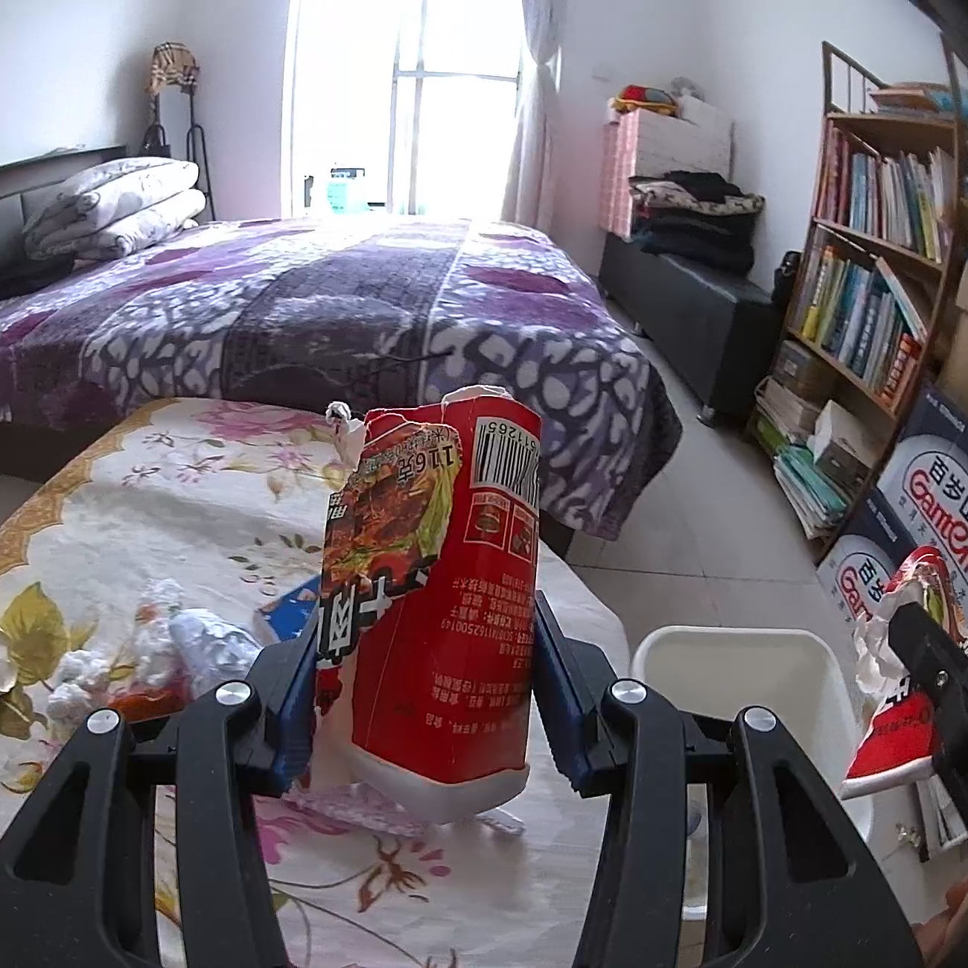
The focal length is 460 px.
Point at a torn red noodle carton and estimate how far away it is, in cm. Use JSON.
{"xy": [441, 589], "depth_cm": 8.4}
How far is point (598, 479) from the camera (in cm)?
49.6
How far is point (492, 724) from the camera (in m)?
0.081
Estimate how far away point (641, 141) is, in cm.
132.9
